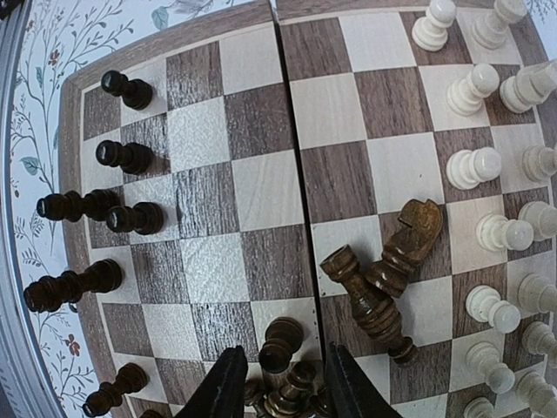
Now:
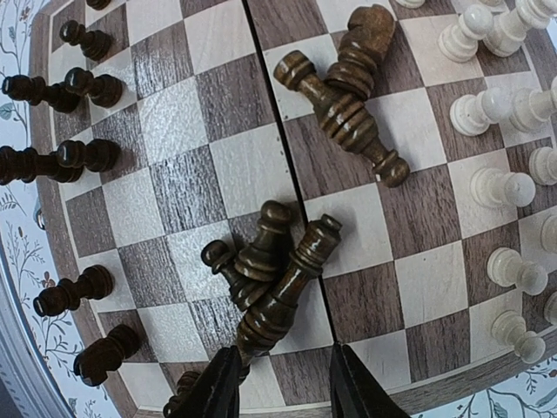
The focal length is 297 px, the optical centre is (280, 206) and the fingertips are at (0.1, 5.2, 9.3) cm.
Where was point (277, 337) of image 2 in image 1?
out of view
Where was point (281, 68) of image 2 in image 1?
[329, 265]
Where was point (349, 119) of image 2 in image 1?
[379, 325]
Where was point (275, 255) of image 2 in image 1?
[297, 403]
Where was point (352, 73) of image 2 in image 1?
[392, 283]
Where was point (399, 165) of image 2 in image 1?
[411, 356]
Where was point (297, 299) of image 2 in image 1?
out of view
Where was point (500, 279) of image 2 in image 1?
out of view
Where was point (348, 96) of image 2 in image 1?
[383, 303]
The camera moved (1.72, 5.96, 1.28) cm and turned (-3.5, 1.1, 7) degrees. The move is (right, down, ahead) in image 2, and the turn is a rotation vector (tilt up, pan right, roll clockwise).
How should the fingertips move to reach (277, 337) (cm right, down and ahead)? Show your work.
In image 1: out of view, so can't triangulate
Estimated depth ≈ 10.2 cm
Right of the camera ≈ -0.1 cm
Down from the camera ≈ 4.8 cm
Offset = (right, down, depth) - fingertips = (-0.1, 4.8, 10.2) - (0.1, 5.2, 9.3) = (-0.2, -0.4, 0.9) cm
Between the fingers? maybe
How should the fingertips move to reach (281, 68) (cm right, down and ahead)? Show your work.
In image 1: (329, 265)
Lens distortion: small
Corrected for the turn = (329, 265) rotated by (3.5, -1.1, -7) degrees = (328, 240)
Parallax in y = 240 - 68 = 172 px
Pixels from centre = 240 - 206 = 34 px
Depth = (focal length × move down - pixels from centre × move ahead) / parallax = (297 × 5.96 - 34 × 1.28) / 172 = (1770.12 - 43.52) / 172 = 1726.6 / 172 = 10.0 cm
Right of the camera ≈ 0.1 cm
Down from the camera ≈ -5.0 cm
Offset = (right, down, depth) - fingertips = (0.1, -5.0, 10.0) - (0.1, 5.2, 9.3) = (0.0, -10.2, 0.7) cm
Between the fingers? no
